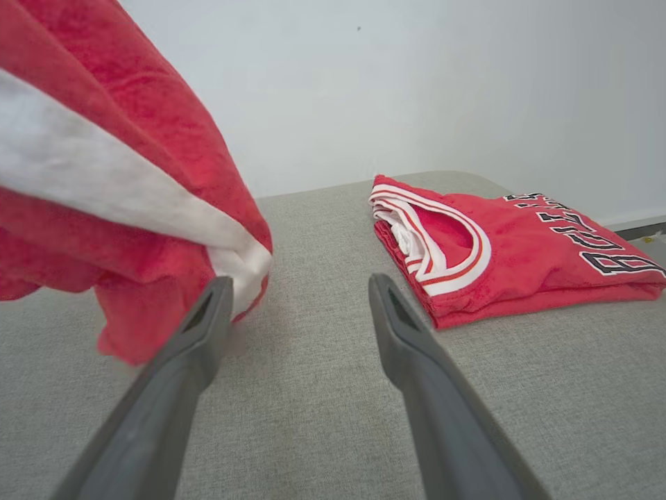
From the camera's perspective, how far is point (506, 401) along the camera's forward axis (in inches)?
7.65

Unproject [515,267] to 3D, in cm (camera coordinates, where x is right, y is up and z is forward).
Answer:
(13.2, -1.3, 25.1)

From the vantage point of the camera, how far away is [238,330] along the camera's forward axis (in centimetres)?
24.5

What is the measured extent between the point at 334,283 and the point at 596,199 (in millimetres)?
827

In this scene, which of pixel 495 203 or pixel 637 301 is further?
pixel 495 203

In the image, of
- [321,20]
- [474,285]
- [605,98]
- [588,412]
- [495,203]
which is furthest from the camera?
[605,98]

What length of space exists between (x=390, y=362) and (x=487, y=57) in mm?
710

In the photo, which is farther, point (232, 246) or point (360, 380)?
point (360, 380)

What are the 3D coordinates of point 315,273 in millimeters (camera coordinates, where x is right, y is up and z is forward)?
(-16, -21, 296)

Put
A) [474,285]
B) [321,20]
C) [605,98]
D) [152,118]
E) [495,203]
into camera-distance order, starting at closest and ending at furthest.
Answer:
1. [152,118]
2. [474,285]
3. [495,203]
4. [321,20]
5. [605,98]

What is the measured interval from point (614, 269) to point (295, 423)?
252 mm

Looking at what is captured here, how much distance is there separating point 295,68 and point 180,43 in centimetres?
18.5

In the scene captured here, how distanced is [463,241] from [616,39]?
2.252 ft

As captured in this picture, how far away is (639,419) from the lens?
0.592 ft

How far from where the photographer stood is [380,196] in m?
0.34

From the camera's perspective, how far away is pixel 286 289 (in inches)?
11.00

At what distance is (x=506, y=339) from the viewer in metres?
0.23

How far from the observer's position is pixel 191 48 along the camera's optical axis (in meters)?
0.54

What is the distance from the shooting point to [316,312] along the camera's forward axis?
0.26 meters

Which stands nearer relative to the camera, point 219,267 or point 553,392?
point 219,267

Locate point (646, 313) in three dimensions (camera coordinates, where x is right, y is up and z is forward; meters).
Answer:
(0.224, -0.045, 0.244)

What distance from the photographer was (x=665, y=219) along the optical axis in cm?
88.9

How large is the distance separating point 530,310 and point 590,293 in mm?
48
